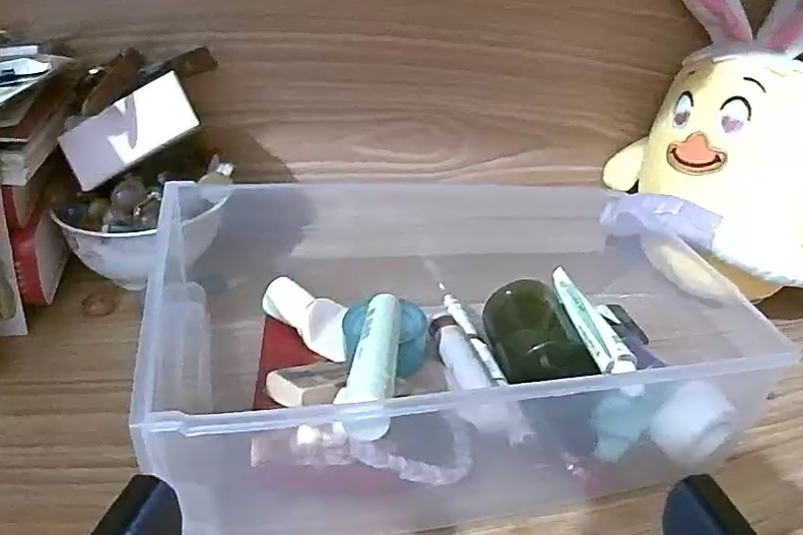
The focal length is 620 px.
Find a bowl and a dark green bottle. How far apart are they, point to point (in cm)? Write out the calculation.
Bowl: pixel (121, 255), depth: about 29.6 cm
Dark green bottle: pixel (533, 337), depth: about 28.4 cm
Offset in the image plane: about 21.1 cm
Depth offset = 29.6 - 28.4 = 1.2 cm
Total distance = sqrt(offset in the image plane^2 + depth offset^2) = sqrt(21.1^2 + 1.2^2) = 21.1 cm
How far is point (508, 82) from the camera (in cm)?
41.4
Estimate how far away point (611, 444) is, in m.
0.230
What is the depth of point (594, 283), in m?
0.388
